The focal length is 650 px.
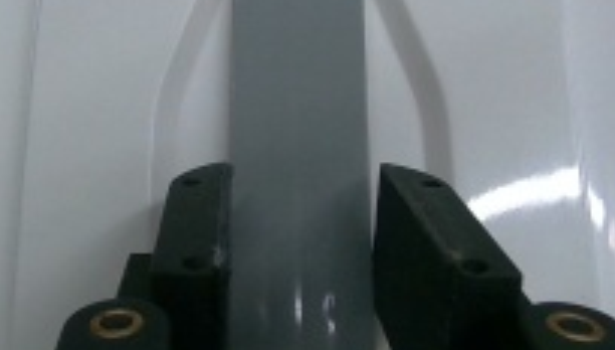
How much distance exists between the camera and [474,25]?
0.142 meters

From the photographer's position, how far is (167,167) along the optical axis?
11.8 cm

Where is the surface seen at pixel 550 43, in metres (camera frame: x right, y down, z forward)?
(0.051, -0.028, 0.143)

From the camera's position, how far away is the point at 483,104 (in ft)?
0.432

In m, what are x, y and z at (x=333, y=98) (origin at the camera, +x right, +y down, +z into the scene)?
(0.004, -0.014, 0.122)

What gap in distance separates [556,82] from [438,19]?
0.027 metres

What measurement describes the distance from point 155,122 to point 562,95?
8.2 centimetres

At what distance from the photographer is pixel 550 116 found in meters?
0.134

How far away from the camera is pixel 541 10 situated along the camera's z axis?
0.484 feet

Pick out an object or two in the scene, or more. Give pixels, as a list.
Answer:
- grey handle strip (296,116)

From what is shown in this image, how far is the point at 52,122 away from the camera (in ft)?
0.406

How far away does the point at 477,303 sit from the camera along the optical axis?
7.5cm

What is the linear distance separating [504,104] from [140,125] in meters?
0.072

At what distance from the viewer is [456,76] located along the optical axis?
0.439ft

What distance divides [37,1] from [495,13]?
100mm
